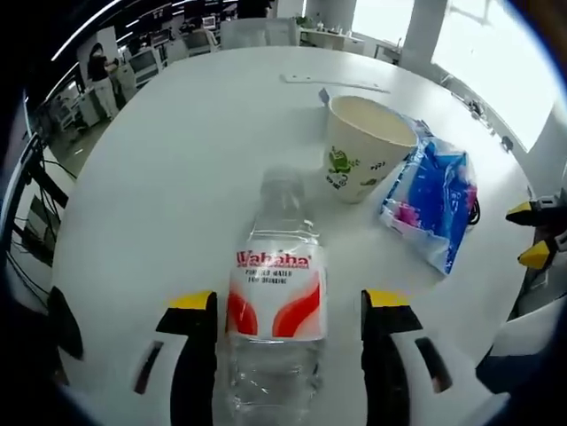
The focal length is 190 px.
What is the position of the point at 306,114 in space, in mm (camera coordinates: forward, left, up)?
(252, -26, 144)

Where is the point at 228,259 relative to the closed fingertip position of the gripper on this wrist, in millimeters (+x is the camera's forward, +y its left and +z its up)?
(14, 46, 13)

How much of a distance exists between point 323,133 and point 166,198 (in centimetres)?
20.5

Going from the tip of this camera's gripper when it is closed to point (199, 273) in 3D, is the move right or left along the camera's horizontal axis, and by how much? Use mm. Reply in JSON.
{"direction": "left", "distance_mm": 68}

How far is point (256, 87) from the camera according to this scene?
0.31 metres

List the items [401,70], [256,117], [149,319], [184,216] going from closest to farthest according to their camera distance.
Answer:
[149,319] < [184,216] < [256,117] < [401,70]

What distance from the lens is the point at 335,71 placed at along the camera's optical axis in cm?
41.3

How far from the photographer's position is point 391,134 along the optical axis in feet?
0.43

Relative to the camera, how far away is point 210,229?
15.0 cm

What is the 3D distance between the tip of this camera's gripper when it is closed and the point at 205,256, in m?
0.07

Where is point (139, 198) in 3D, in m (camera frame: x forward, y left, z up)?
(0.162, 0.170, 0.015)

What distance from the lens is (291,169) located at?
0.19m

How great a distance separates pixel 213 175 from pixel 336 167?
0.401ft

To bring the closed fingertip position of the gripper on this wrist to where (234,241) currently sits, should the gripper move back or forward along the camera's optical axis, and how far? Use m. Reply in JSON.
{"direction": "forward", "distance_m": 0.022}

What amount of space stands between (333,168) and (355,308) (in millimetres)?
113

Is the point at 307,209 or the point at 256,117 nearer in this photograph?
the point at 307,209

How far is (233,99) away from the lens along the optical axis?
0.28 metres

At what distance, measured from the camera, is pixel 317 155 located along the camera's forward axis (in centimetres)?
20.4

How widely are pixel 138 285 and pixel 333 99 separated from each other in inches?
8.98

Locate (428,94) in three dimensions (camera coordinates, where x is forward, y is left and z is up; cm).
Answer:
(49.1, -57.1, 47.9)

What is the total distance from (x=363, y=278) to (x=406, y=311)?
64mm

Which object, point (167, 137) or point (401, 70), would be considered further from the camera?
point (401, 70)

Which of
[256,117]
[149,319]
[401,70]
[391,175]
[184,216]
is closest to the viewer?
[149,319]

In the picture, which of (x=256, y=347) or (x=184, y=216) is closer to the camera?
(x=256, y=347)

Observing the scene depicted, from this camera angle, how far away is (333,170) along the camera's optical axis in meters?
0.15

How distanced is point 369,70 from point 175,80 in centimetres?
65.5

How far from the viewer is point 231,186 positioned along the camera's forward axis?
174mm
